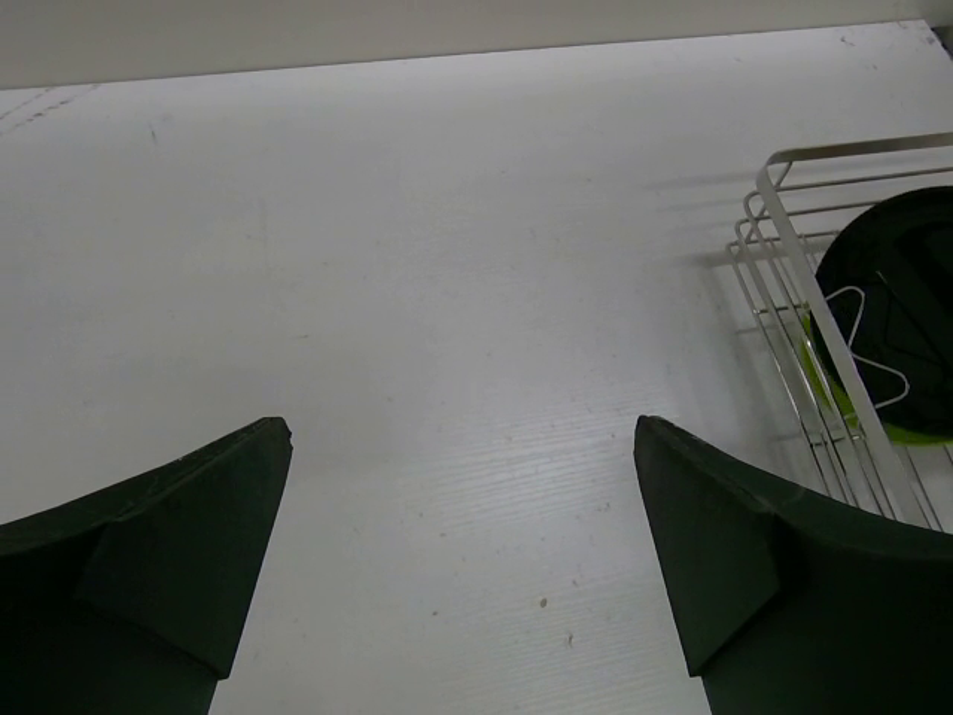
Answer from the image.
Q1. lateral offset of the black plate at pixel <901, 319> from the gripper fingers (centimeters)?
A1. 27.4 centimeters to the right

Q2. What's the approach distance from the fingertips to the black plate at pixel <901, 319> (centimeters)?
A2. 17.1 centimeters

